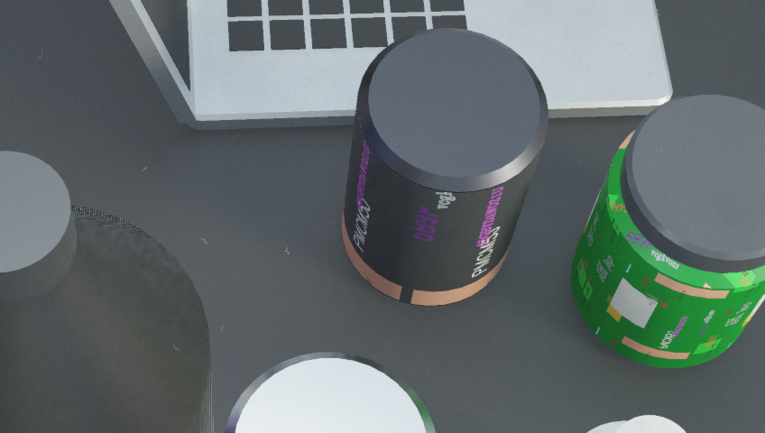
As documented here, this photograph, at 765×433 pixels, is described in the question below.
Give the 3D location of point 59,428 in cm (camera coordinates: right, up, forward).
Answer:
(-7.7, -5.1, 37.8)

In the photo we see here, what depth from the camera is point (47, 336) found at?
1.191 ft

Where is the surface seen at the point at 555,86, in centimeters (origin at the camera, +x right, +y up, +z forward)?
(8.0, 6.0, 72.9)

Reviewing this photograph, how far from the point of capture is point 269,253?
69.0 centimetres

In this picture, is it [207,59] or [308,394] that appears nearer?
[308,394]

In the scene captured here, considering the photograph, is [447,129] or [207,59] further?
[207,59]

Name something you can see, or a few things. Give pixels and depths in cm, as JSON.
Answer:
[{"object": "jar", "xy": [677, 234], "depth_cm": 59.1}]

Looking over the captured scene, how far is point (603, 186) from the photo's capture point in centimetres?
63.2

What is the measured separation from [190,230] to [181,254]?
12 millimetres

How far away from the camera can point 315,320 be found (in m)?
0.68

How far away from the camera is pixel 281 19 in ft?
2.41

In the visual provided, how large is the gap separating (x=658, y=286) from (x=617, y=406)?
0.08 meters

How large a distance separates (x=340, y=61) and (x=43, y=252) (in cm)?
39.8

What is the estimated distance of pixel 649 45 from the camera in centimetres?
74.4

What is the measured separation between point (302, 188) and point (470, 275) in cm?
9.3

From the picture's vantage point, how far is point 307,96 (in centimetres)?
71.6

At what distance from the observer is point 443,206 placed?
1.970 feet

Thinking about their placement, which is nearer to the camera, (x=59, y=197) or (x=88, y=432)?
(x=59, y=197)
